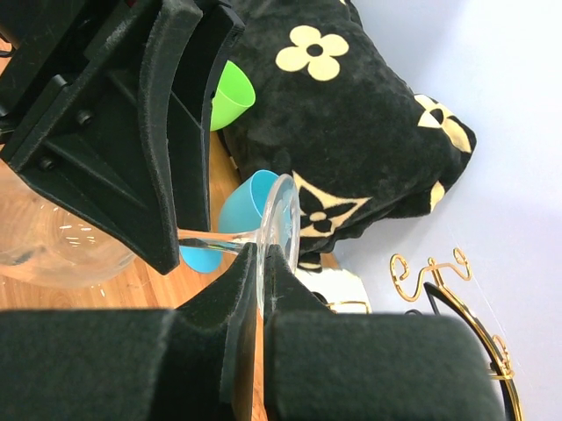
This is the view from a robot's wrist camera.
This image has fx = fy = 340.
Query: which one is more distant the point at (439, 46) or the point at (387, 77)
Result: point at (439, 46)
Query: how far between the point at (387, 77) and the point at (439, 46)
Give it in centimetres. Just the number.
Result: 18.0
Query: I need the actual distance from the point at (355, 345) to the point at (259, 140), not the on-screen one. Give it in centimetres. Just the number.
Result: 51.9
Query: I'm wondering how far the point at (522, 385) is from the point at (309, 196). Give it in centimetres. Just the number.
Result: 50.3
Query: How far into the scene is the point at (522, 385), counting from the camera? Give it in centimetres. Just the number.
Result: 58.8
